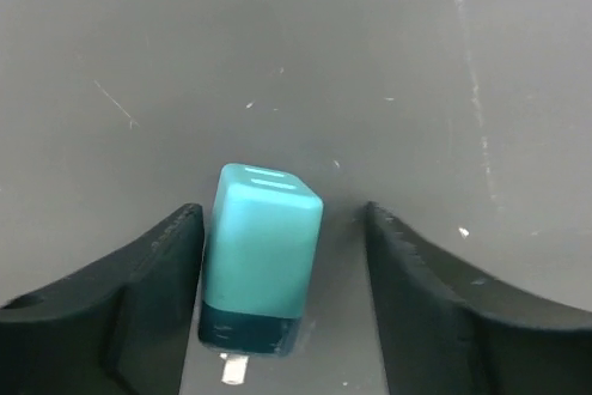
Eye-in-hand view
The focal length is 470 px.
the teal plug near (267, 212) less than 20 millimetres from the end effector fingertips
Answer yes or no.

No

